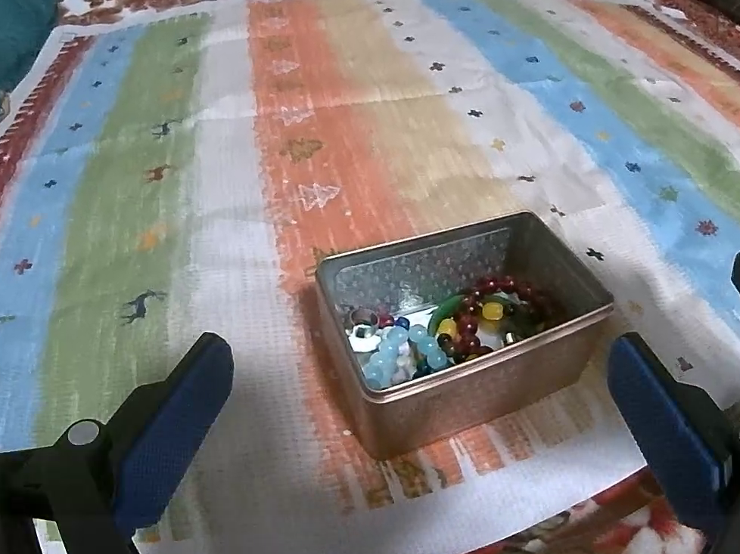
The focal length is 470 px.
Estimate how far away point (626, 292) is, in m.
0.311
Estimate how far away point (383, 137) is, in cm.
45.6
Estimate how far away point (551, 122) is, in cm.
50.2
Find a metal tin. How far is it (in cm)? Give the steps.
Pixel: (417, 272)
Edge pixels: (444, 231), (495, 417)
Size in pixels = √((495 - 444)² + (417 - 231)²) = 193 px
Actual size ≈ 11.2 cm
Depth = focal length · actual size / size in pixels = 470 · 11.2 / 193 = 27.3 cm
